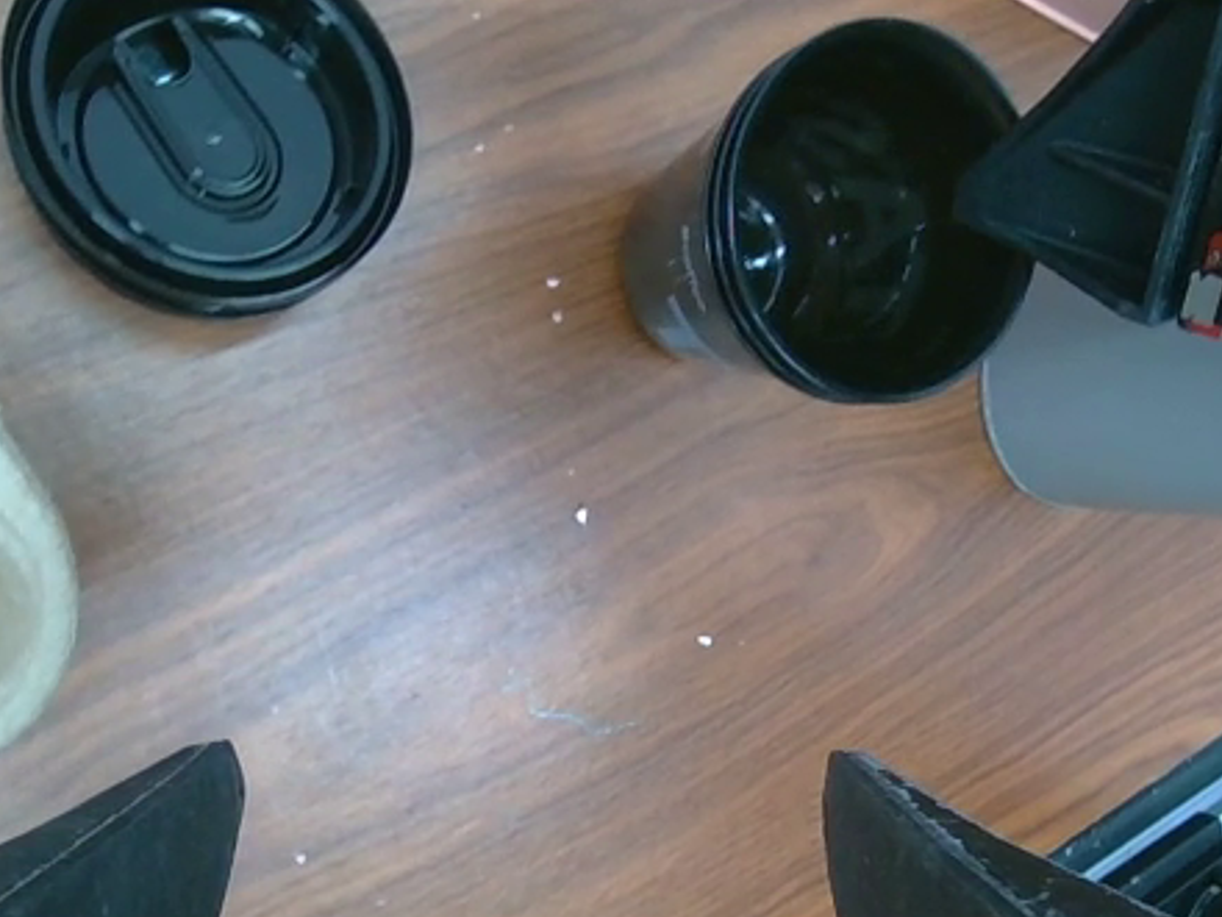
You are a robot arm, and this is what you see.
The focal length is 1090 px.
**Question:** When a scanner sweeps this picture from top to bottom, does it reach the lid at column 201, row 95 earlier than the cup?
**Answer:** Yes

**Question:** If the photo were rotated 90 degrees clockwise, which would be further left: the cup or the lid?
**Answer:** The cup

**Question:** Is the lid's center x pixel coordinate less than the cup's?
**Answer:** Yes

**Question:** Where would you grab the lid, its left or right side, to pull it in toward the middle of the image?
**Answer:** Right

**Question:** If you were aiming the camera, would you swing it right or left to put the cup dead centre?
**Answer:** Right

